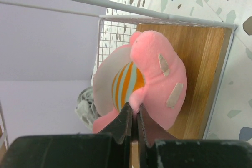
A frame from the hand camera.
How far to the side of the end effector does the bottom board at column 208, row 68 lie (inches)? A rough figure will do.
Right: 3 inches.
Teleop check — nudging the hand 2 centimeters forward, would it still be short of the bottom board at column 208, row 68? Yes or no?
Yes.
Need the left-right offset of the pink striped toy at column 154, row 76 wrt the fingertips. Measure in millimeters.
Right: 16 millimeters.
